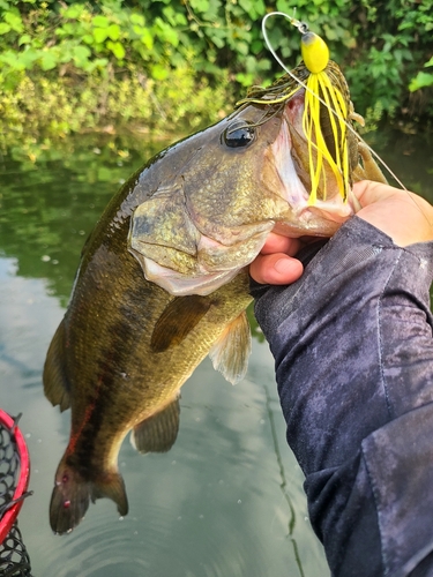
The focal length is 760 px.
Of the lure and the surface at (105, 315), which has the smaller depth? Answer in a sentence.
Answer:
When the lure and the surface at (105, 315) are compared by distance to the camera, the closer is the lure.
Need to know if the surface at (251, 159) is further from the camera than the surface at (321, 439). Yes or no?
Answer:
Yes.
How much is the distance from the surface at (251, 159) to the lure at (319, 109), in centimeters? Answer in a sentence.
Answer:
The segment joining the surface at (251, 159) and the lure at (319, 109) has a length of 5.3 centimetres.
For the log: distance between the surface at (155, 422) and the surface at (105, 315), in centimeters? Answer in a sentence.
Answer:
The Euclidean distance from the surface at (155, 422) to the surface at (105, 315) measures 12.6 centimetres.
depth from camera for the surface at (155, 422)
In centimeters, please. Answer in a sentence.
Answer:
In this image, the depth of the surface at (155, 422) is roughly 61.8 centimetres.
